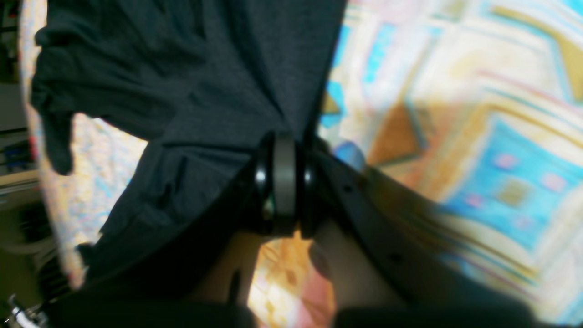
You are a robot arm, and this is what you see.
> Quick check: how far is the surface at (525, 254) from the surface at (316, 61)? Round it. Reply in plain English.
I get 9cm.
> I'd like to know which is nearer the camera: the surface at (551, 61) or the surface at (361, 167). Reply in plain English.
The surface at (551, 61), it seems.
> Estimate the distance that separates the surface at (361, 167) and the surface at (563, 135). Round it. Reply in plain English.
Estimated: 6cm.
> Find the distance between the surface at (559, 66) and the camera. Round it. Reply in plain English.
Approximately 6cm.
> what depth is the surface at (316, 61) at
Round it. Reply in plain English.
Its depth is about 10cm.
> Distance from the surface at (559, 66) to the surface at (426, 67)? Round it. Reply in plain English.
It comes to 3cm.
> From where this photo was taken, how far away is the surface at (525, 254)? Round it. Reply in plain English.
I'd estimate 7cm.
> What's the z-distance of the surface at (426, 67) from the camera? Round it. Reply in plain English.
About 8cm from the camera.
